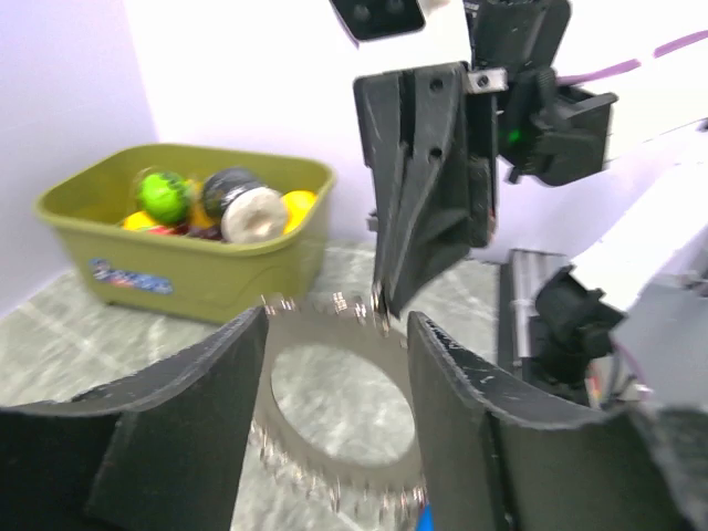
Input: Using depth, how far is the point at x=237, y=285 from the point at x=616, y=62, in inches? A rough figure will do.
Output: around 23 inches
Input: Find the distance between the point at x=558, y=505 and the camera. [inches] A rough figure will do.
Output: around 2 inches
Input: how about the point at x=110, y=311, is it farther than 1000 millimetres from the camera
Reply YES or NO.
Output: NO
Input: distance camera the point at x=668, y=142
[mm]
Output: around 645 millimetres
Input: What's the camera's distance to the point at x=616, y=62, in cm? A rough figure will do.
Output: around 59 centimetres
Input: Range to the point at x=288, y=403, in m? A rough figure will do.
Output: around 0.53 metres
